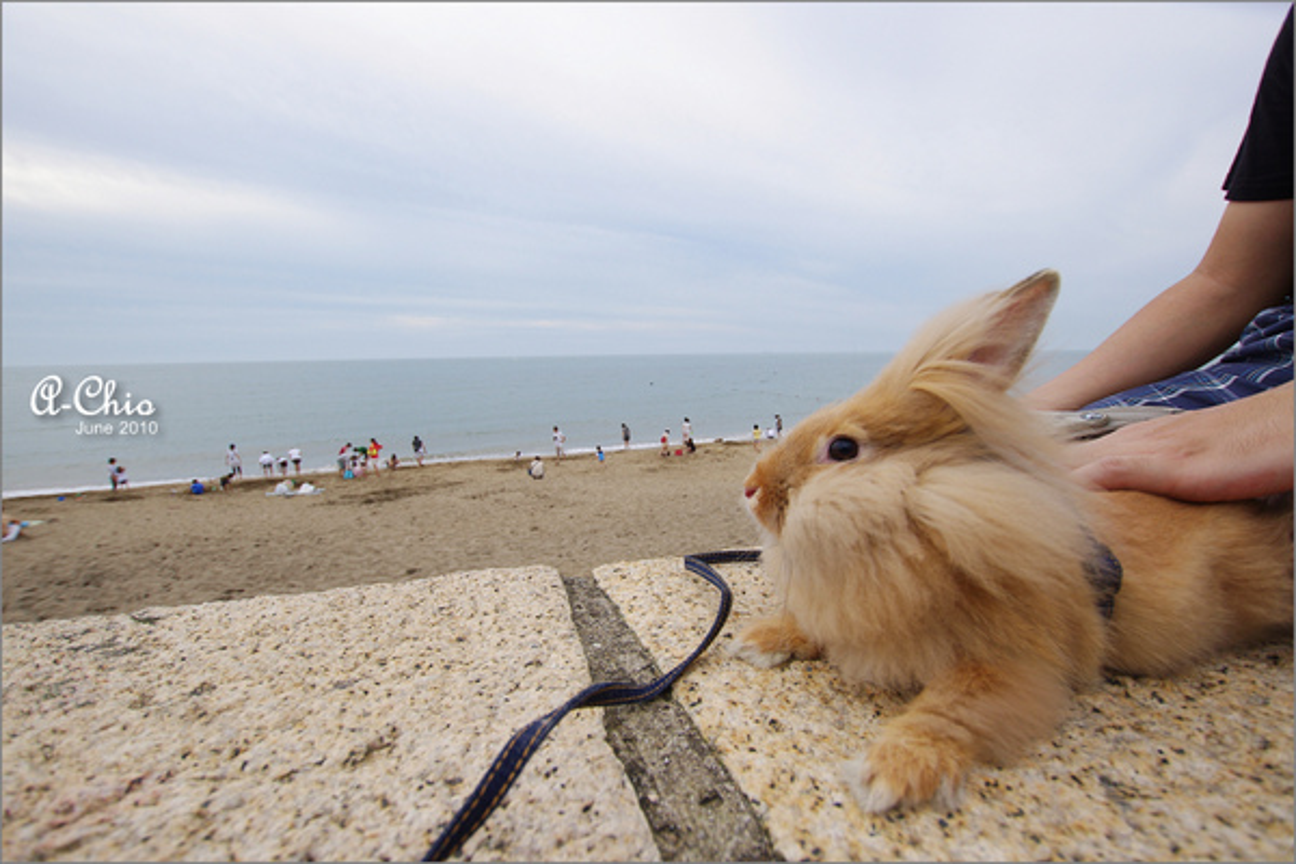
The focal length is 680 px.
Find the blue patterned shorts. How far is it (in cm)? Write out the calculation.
Location: (1225, 370)
Opposite edges: (1085, 407), (1290, 342)
Apparent size = √((1290 - 1085)² + (407 - 342)²) = 215 px
Actual size ≈ 15.9 cm
Depth = focal length · actual size / apparent size = 680 · 15.9 / 215 = 50.3 cm
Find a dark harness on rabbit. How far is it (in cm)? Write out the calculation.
Location: (1104, 577)
Opposite edges: (1100, 543), (1109, 618)
Apparent size = √((1109 - 1100)² + (618 - 543)²) = 76 px
Actual size ≈ 3.8 cm
Depth = focal length · actual size / apparent size = 680 · 3.8 / 76 = 34.0 cm
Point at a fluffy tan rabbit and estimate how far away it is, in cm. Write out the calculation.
Location: (988, 556)
Opposite edges: (750, 504), (1290, 616)
Apparent size = √((1290 - 750)² + (616 - 504)²) = 551 px
Actual size ≈ 28.5 cm
Depth = focal length · actual size / apparent size = 680 · 28.5 / 551 = 35.2 cm
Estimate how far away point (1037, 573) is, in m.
0.334
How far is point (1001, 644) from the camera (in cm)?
34.0
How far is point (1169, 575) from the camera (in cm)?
35.5
